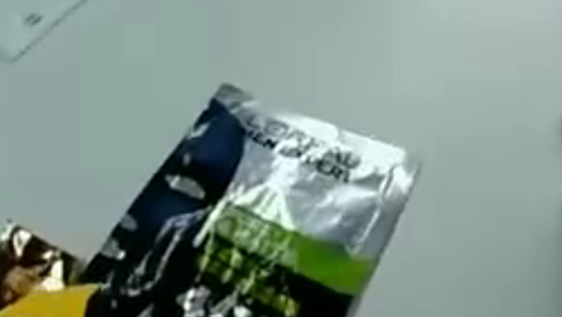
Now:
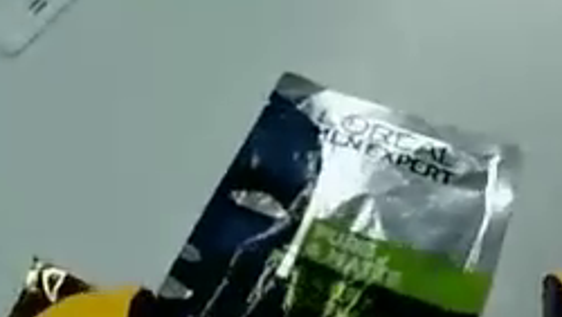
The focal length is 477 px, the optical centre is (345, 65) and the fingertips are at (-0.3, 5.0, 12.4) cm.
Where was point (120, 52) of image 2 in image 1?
[96, 62]
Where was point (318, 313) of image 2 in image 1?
[221, 279]
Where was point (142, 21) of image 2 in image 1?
[117, 37]
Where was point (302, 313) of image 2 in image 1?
[208, 278]
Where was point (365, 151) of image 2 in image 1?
[279, 151]
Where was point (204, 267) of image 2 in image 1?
[138, 234]
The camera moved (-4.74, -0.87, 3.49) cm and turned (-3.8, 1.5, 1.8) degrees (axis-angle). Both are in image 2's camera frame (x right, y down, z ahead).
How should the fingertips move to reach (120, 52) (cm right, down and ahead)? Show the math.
Match in image 1: (96, 62)
Lens distortion: too large to triangulate
Estimated depth ≈ 25.2 cm
Right of the camera ≈ -12.9 cm
Down from the camera ≈ -0.7 cm
Offset = (right, down, depth) - fingertips = (-12.9, -0.7, 25.2) - (-0.3, 5.0, 12.4) = (-12.6, -5.7, 12.8) cm
Between the fingers? no
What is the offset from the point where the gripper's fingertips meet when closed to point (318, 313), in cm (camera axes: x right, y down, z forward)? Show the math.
Match in image 1: (221, 279)
Lens distortion: too large to triangulate
Estimated depth ≈ 16.0 cm
Right of the camera ≈ -1.0 cm
Down from the camera ≈ 9.2 cm
Offset = (right, down, depth) - fingertips = (-1.0, 9.2, 16.0) - (-0.3, 5.0, 12.4) = (-0.7, 4.2, 3.6) cm
Between the fingers? no
